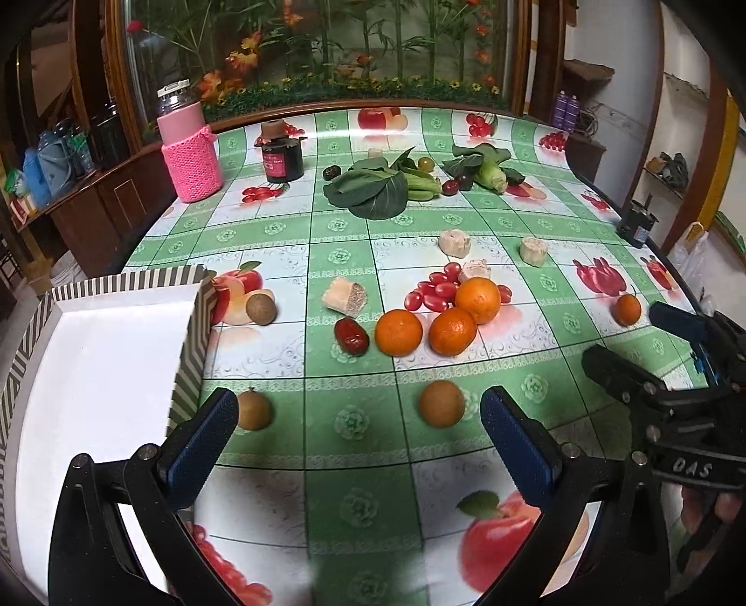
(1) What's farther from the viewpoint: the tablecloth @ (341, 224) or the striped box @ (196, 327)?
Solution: Of the tablecloth @ (341, 224) and the striped box @ (196, 327), the more remote from the camera is the tablecloth.
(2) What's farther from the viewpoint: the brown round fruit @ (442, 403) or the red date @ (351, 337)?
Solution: Of the brown round fruit @ (442, 403) and the red date @ (351, 337), the more remote from the camera is the red date.
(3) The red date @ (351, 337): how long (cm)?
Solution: The longest visible dimension of the red date @ (351, 337) is 2.8 centimeters.
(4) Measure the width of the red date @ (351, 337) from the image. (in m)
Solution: The physical width of the red date @ (351, 337) comes out to 0.019 meters.
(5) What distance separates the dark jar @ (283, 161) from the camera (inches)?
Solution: In this image, the depth of the dark jar @ (283, 161) is roughly 13.7 inches.
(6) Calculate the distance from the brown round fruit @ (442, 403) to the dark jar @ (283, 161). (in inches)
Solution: Between the brown round fruit @ (442, 403) and the dark jar @ (283, 161), the distance is 14.0 inches.
